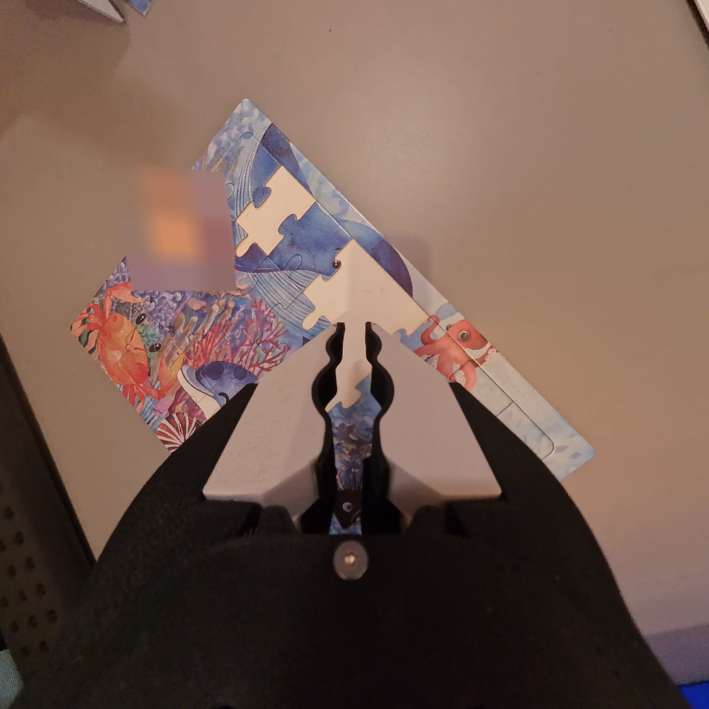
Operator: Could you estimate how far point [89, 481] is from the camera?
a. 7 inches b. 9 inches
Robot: b
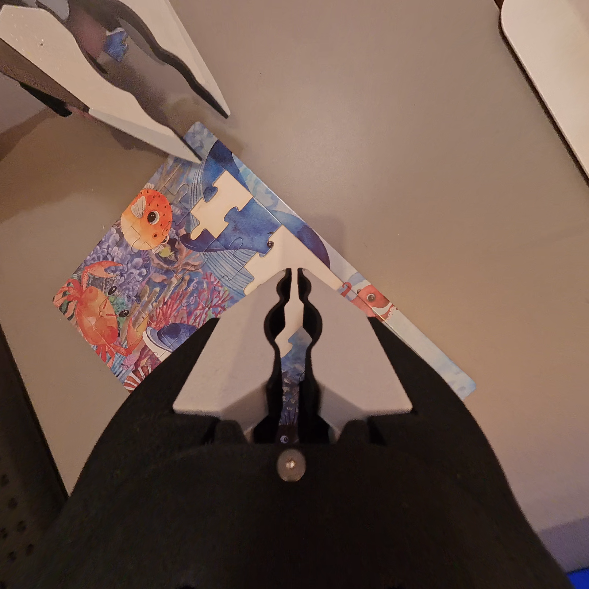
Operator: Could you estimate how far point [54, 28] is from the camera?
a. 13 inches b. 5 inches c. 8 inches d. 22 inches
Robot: b
